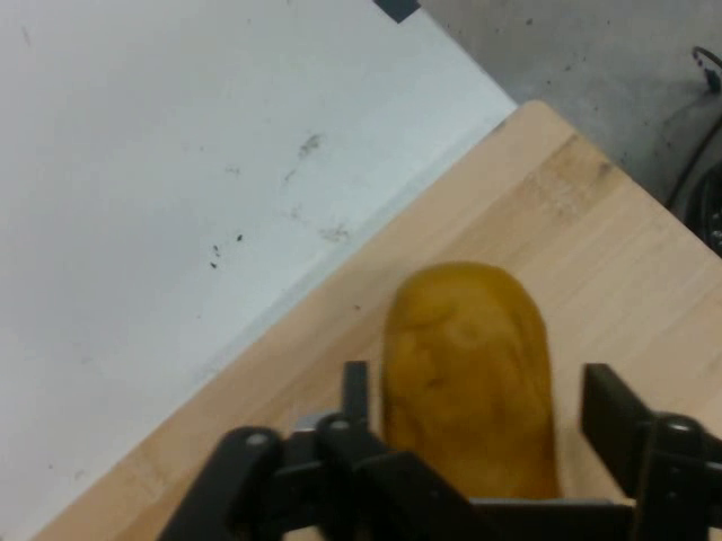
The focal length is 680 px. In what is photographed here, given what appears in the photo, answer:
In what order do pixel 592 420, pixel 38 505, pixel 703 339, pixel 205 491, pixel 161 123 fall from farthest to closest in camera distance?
pixel 161 123, pixel 38 505, pixel 703 339, pixel 592 420, pixel 205 491

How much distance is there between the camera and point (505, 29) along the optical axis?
0.948 m

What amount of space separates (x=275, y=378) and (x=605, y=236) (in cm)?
12.7

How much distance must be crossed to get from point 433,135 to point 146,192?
122 mm

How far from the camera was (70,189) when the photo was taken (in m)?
0.292

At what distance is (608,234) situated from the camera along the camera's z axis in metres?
0.239

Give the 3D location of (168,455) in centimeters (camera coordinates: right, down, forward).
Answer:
(-6.8, 6.6, 24.4)

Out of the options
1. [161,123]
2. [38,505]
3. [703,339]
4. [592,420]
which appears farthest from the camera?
[161,123]

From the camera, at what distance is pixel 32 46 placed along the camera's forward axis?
31.4 cm

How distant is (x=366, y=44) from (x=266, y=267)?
0.350 ft

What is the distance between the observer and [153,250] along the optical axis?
28.0 centimetres

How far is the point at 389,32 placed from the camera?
295 mm

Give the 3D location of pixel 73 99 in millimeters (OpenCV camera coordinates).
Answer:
(-127, -75, 304)

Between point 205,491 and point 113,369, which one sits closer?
point 205,491

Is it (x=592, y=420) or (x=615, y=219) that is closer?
(x=592, y=420)

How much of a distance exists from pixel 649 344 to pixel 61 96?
261 millimetres

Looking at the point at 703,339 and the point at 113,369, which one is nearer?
the point at 703,339

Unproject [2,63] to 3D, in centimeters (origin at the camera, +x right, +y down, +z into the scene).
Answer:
(-16.4, -9.4, 31.4)

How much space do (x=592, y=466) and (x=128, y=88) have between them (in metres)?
0.242

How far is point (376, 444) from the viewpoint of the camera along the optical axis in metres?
0.127

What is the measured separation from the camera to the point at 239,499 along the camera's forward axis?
0.368ft

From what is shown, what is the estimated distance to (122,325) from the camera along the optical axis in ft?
0.894

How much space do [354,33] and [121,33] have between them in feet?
0.348
